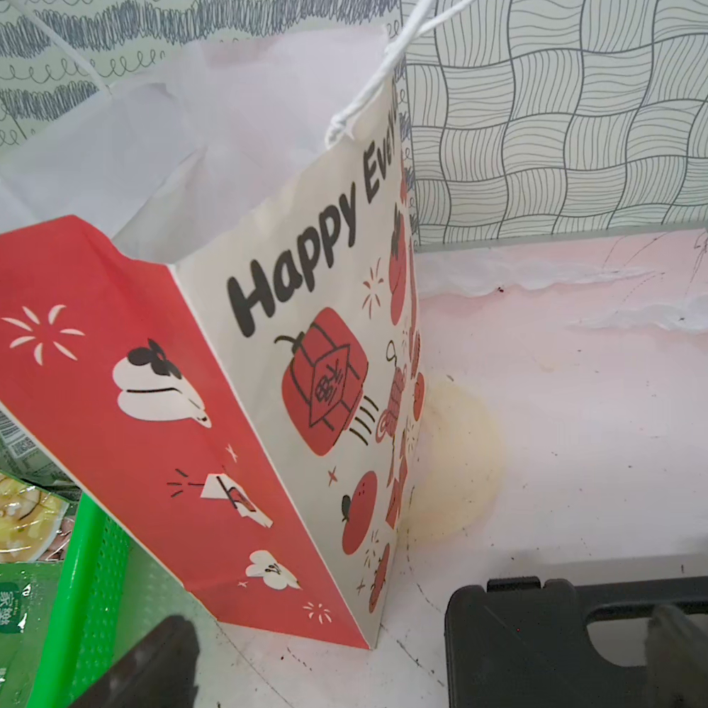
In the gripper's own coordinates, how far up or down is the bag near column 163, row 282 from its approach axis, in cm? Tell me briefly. The gripper should go 5.1 cm up.
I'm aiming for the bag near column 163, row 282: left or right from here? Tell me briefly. Left, that's it.
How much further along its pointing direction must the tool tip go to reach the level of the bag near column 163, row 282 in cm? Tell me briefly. 5.3 cm in the pointing direction.
